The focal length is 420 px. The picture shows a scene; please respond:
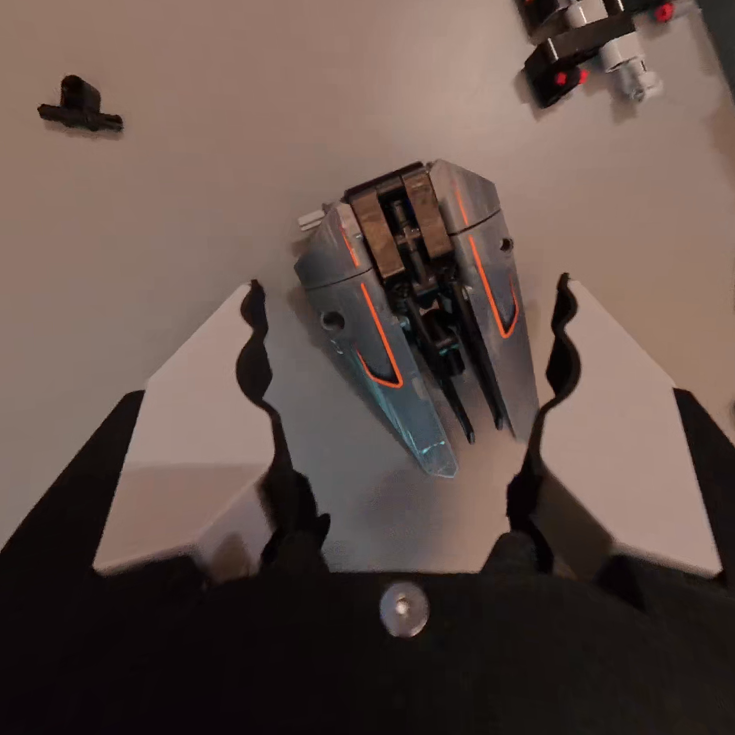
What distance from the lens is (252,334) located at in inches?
4.06

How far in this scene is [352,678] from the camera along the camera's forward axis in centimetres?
4.9

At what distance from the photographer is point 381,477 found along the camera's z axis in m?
0.166

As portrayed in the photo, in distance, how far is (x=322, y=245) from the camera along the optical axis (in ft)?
0.401

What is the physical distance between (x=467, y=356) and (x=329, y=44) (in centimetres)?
12.1

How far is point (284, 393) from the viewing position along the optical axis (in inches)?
6.32

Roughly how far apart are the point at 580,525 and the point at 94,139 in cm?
18.0

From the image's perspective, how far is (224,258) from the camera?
152 millimetres

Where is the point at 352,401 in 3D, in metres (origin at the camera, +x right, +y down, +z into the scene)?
(-0.005, 0.011, 0.161)

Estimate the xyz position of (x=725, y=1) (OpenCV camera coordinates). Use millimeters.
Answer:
(131, -134, 127)

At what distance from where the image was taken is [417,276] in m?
0.126

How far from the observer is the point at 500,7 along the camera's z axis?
13.6cm

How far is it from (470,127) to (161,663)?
6.43 inches

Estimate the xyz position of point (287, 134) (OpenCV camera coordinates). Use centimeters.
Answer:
(-2.8, -8.4, 14.4)

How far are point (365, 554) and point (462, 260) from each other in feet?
0.381

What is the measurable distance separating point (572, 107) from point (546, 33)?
0.029 metres

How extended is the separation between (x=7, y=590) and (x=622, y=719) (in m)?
0.074

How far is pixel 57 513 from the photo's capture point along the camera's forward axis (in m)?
0.071
